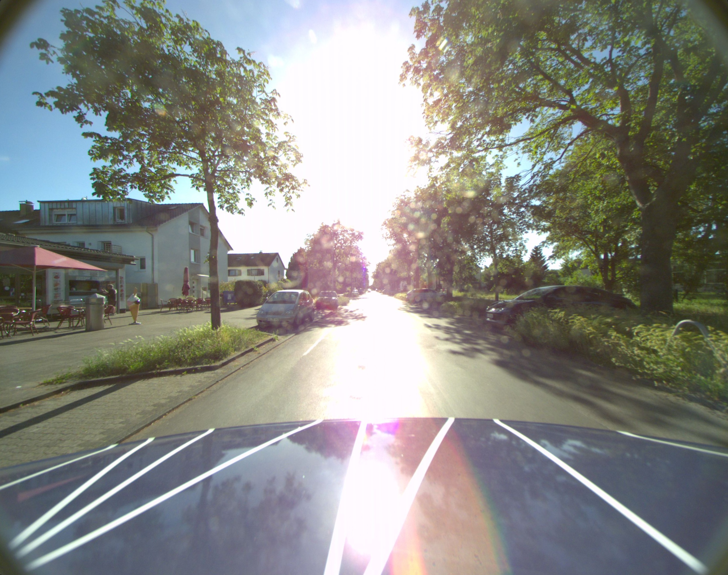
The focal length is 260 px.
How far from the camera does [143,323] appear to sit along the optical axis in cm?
1180

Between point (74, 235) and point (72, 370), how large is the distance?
78.0 ft

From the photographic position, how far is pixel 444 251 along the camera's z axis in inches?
800

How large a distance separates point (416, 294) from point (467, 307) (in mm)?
14192

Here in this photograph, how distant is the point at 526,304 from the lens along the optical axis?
901cm

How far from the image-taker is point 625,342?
5.03 m

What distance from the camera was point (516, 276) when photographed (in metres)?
27.7

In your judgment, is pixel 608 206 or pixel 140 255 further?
pixel 140 255

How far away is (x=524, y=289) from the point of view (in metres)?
27.2

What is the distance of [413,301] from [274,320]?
22.3 metres

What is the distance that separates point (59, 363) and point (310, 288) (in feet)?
131

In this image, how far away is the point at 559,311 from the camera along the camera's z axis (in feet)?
23.3

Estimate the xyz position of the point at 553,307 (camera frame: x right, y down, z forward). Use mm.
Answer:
(6334, 557, 8596)

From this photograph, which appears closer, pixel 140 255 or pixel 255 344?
pixel 255 344

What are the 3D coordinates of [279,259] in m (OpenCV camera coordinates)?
(-17.59, -6.26, 52.65)

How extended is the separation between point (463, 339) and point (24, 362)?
36.3 ft

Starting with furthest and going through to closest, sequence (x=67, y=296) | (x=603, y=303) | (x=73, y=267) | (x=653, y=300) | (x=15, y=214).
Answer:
(x=15, y=214)
(x=67, y=296)
(x=73, y=267)
(x=603, y=303)
(x=653, y=300)

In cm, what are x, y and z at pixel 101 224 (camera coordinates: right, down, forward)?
(-2124, -530, 2056)

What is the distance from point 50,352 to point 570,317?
45.3ft

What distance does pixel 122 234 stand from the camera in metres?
20.2

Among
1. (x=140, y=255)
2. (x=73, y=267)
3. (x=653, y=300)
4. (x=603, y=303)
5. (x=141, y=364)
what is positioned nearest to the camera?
(x=141, y=364)

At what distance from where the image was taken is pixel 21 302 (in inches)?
427

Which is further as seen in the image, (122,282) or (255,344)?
(122,282)
